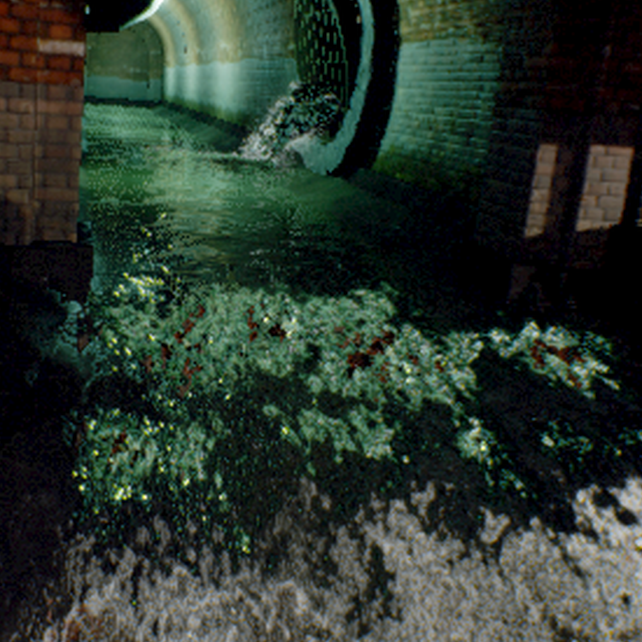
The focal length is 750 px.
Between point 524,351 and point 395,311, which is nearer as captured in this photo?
point 524,351

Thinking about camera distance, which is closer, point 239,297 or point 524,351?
point 524,351

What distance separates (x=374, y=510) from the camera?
3741mm

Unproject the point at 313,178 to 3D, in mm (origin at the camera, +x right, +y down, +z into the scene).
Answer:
(-167, -2244, 11451)

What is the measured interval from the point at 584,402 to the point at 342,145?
6795 mm

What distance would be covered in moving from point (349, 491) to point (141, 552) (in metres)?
1.24

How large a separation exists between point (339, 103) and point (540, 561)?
8280 millimetres

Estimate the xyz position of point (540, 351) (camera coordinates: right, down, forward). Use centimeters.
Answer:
(135, 15, 511)

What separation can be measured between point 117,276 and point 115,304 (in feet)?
2.51

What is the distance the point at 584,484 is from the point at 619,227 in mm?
2392

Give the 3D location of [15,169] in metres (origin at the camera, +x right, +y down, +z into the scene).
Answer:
(-1.90, -0.94, 4.31)

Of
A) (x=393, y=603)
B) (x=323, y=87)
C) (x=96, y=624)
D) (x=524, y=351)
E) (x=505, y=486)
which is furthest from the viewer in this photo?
(x=323, y=87)

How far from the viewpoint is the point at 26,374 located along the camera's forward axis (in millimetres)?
3311

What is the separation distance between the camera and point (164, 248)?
24.4ft

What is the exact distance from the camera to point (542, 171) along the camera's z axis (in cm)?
559

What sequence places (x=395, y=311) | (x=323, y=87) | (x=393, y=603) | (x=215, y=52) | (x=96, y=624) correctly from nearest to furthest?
(x=96, y=624) → (x=393, y=603) → (x=395, y=311) → (x=323, y=87) → (x=215, y=52)

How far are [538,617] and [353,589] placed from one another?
1006 millimetres

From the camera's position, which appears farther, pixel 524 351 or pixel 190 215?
pixel 190 215

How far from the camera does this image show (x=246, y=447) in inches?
154

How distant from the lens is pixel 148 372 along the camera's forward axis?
3.95 meters

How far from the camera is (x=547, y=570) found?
3.75m

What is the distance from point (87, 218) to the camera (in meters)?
7.50

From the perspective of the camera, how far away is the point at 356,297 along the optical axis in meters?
6.51
